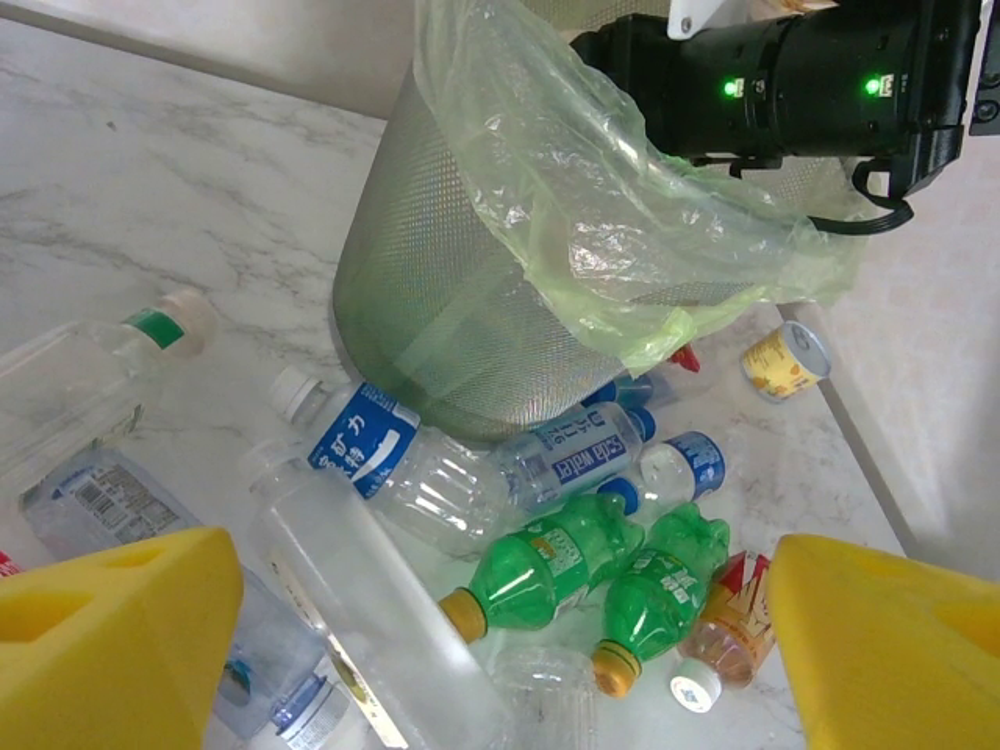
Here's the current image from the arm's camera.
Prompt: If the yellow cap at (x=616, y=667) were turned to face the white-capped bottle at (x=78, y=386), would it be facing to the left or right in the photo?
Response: Left

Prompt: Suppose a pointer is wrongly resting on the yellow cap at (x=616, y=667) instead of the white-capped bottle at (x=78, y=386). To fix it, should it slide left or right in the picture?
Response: Left

